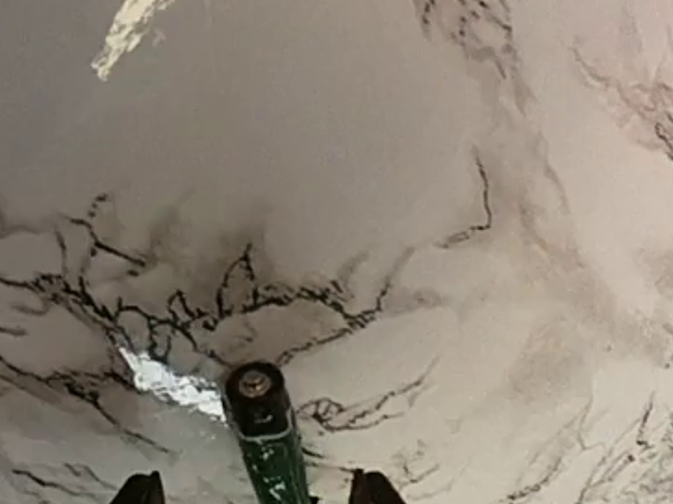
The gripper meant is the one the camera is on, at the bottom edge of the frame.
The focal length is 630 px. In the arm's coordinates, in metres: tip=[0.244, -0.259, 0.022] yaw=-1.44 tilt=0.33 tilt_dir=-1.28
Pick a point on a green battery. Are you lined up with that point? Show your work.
Green battery: at (262, 415)
Spot straight below the gripper: (227, 438)
Offset right in the image ≈ 0.006 m
Offset up in the image ≈ 0.007 m
Image right, in the arm's axes = (cos(yaw), sin(yaw)) = (cos(-1.44), sin(-1.44)) = (0.130, -0.991)
Image up, in the arm's axes = (-sin(yaw), cos(yaw)) = (0.991, 0.130)
Move = offset right × image right + offset up × image up = 0.006 × (0.130, -0.991) + 0.007 × (0.991, 0.130) = (0.008, -0.005) m
New position = tip + move = (0.244, -0.259) + (0.008, -0.005) = (0.252, -0.264) m
Length of the move = √(0.008² + (-0.005)²) = 0.009 m
Lined up (within 0.02 m)? 0.009 < 0.02, so yes
